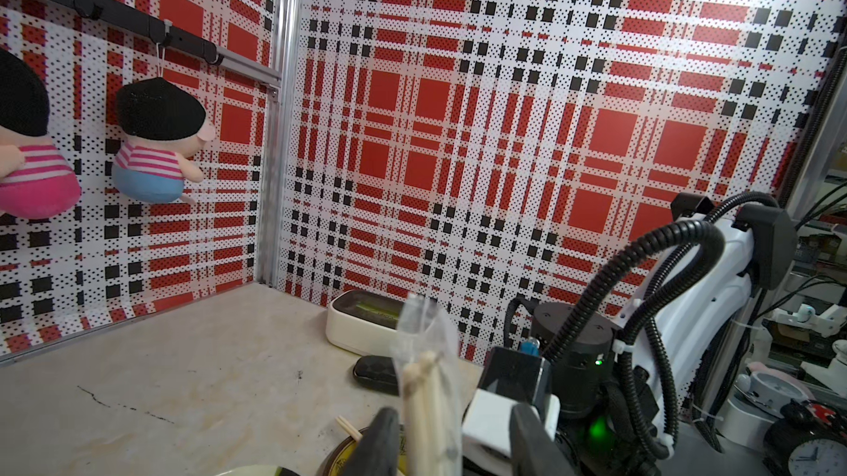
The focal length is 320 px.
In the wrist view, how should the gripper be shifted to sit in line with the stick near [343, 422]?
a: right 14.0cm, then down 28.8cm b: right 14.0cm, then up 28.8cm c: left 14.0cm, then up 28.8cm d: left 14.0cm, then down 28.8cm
d
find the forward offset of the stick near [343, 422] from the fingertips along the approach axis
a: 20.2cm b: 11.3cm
a
